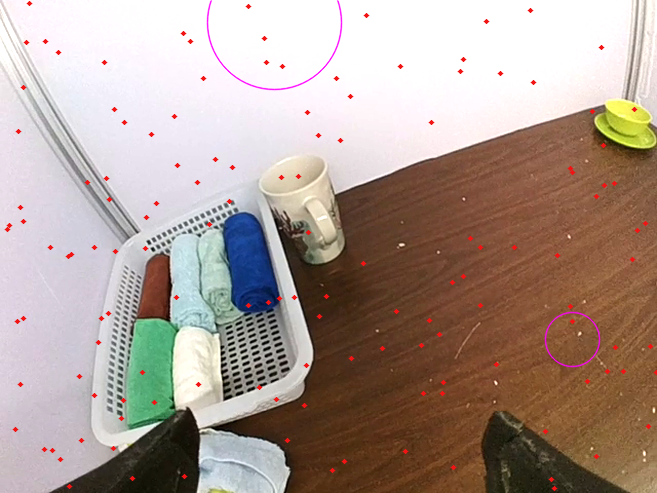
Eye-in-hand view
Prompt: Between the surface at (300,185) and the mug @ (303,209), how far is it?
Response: About 7.2 centimetres

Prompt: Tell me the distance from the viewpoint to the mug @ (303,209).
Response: About 41.8 centimetres

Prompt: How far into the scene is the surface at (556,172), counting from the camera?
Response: About 51.7 centimetres

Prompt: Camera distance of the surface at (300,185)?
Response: About 47.5 centimetres

